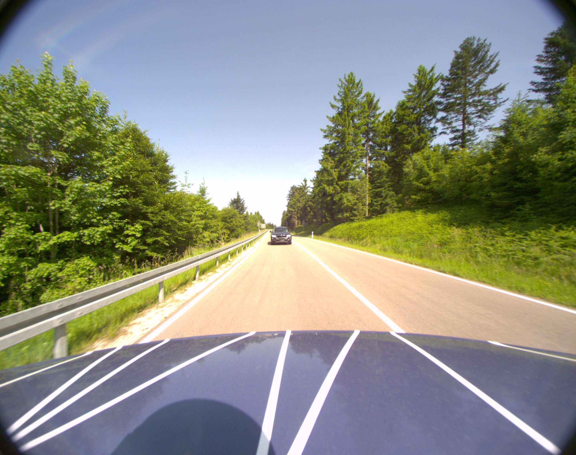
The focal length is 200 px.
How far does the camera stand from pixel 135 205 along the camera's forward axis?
9.92m

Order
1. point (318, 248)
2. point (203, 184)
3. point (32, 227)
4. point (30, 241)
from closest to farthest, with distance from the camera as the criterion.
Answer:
1. point (30, 241)
2. point (32, 227)
3. point (318, 248)
4. point (203, 184)

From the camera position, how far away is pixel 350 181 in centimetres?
2999

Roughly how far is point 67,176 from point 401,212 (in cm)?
3009

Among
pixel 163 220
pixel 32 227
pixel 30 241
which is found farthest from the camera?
pixel 163 220

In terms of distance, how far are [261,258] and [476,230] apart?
1177 centimetres

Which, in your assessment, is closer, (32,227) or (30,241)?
(30,241)

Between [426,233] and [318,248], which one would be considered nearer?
[426,233]

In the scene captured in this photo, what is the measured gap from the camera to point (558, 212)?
30.0ft

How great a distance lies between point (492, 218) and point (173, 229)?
65.2ft

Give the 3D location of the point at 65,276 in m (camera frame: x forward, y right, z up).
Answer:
(7.61, -8.42, -1.74)

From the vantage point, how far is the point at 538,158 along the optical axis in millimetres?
9360

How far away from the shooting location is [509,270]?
6949mm

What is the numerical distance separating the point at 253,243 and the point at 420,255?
1519 centimetres

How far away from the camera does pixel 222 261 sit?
31.4 ft

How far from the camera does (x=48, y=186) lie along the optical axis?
26.5 feet

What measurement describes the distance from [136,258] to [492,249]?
17475 mm

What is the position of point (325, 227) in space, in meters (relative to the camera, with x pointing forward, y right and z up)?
(40.63, 7.27, 0.40)

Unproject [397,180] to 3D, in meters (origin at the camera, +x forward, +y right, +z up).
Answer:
(38.98, 20.79, 9.40)

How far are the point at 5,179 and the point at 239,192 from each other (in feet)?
187

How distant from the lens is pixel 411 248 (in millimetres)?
12204

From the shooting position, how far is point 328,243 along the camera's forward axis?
2109cm

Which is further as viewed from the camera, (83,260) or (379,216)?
(379,216)
